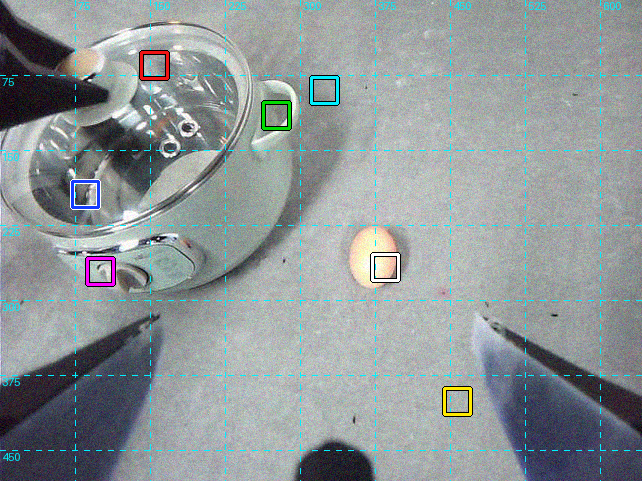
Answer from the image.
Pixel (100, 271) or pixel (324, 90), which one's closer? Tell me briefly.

Going with pixel (100, 271).

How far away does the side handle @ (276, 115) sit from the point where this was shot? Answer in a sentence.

It's 40.6cm away.

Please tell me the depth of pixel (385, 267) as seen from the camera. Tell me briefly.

39.6cm.

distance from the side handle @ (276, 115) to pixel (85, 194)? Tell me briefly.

20.9cm or so.

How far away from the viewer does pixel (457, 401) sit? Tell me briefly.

Somewhere near 36.0cm.

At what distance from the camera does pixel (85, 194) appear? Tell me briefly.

44.8cm or so.

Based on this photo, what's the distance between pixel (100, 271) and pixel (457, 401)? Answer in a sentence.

I get 30.7cm.

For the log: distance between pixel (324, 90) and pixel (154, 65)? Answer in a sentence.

That's roughly 19.6cm.

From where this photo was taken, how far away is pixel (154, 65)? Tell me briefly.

About 45.1cm.

